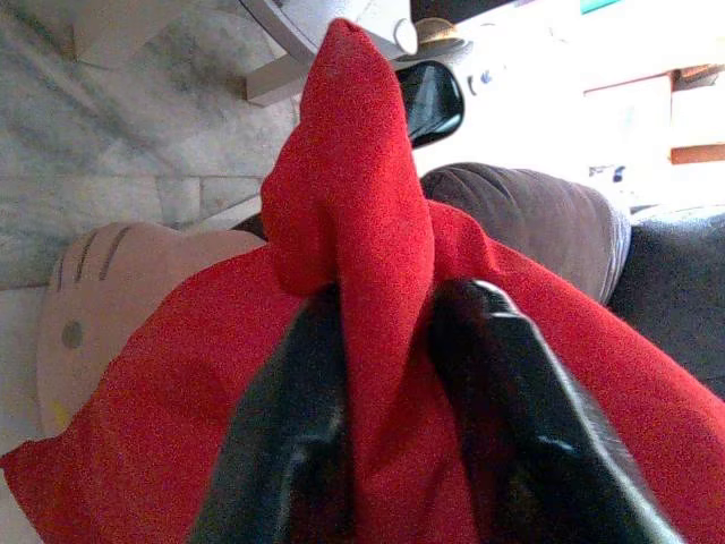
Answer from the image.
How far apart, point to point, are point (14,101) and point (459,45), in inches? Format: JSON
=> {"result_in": 30.1}
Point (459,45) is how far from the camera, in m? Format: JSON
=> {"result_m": 0.919}
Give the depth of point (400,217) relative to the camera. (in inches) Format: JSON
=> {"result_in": 3.1}
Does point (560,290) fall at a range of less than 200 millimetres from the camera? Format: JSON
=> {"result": true}
